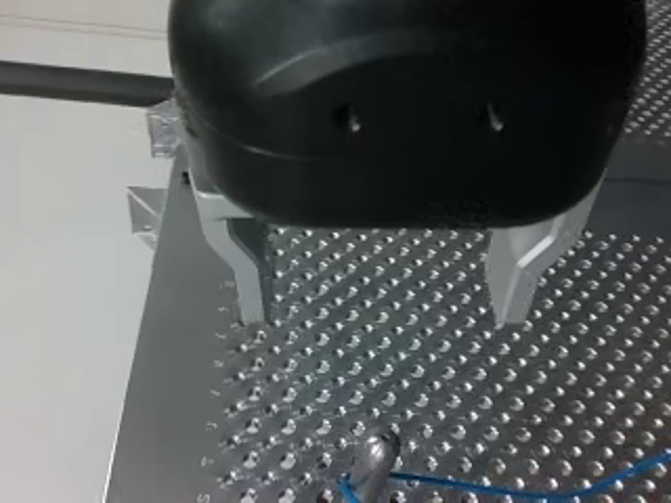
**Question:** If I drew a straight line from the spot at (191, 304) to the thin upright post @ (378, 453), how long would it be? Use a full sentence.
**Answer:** As the crow flies, the spot at (191, 304) to the thin upright post @ (378, 453) is 23.8 centimeters.

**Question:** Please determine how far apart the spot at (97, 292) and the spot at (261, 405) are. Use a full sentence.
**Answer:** The distance separating the spot at (97, 292) and the spot at (261, 405) is roughly 14.9 centimeters.

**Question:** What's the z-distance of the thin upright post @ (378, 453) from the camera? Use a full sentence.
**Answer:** In this image, the depth of the thin upright post @ (378, 453) is roughly 19.4 centimeters.

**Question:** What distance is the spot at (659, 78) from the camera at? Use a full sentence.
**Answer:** The camera is separated from the spot at (659, 78) by 66.9 centimeters.

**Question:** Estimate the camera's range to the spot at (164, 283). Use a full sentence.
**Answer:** The estimated depth of the spot at (164, 283) from the camera is 41.4 centimeters.

